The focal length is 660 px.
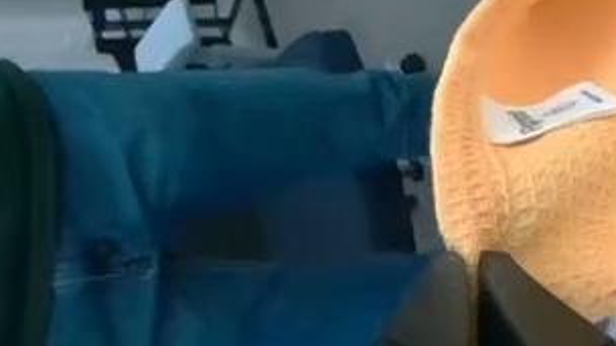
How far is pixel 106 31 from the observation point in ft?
7.78

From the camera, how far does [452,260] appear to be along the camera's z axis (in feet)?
0.32

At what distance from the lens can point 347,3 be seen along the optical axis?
1.95 m

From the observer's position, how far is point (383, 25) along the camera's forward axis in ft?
5.99

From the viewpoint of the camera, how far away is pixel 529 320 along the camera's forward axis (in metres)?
0.08

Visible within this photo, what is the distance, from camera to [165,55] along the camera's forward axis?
1180mm
